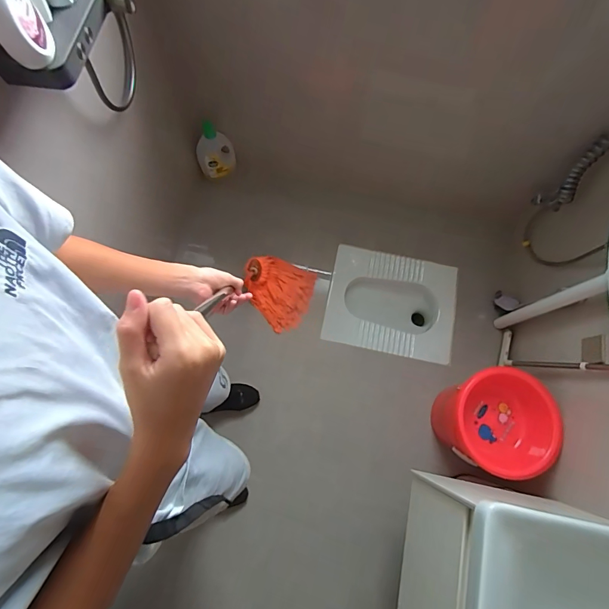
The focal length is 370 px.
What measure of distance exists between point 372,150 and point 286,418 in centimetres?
128.7

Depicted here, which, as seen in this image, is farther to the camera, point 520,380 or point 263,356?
point 263,356

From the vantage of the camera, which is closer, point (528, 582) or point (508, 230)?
point (528, 582)

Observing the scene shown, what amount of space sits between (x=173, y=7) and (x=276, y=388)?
139.1cm

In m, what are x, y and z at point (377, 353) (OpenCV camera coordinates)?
(0.315, 0.211, 1.601)

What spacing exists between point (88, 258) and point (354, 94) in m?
1.527

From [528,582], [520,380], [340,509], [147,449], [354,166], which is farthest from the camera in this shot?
[354,166]

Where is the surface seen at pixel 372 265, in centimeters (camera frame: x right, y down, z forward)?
(31.4, -18.1, 172.3)

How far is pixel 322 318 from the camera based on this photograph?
160.7 cm

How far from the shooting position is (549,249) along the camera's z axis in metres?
1.512

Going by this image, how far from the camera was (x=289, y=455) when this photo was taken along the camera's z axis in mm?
1536

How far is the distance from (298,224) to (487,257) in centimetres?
92.1

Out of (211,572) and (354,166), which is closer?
(211,572)

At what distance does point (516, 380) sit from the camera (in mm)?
1249

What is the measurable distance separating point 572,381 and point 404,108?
4.201 ft

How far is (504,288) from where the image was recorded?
1633 mm

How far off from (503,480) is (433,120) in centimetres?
144.9

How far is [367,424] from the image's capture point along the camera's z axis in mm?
1511

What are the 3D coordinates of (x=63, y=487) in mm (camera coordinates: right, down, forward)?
(-176, 134, 272)

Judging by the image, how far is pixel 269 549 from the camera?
1565 mm

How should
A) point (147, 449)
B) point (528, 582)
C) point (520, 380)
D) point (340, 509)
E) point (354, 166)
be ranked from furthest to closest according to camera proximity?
point (354, 166) → point (340, 509) → point (520, 380) → point (528, 582) → point (147, 449)

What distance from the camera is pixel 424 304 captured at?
5.720ft

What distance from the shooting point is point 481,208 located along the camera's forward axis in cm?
167.8
